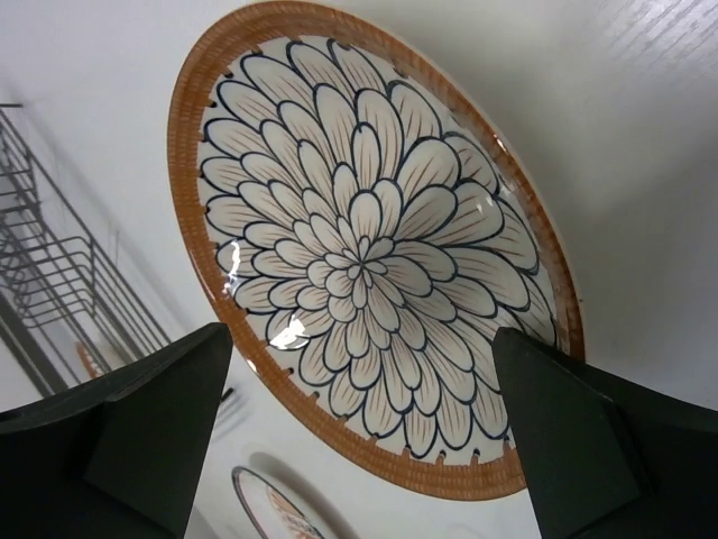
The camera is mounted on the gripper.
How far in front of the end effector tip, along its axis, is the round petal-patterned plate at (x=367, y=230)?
5.4 centimeters
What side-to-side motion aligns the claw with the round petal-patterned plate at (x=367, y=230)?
0.3 centimeters right
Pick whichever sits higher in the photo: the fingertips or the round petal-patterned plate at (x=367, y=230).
the round petal-patterned plate at (x=367, y=230)
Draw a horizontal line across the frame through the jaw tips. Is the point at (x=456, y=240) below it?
no
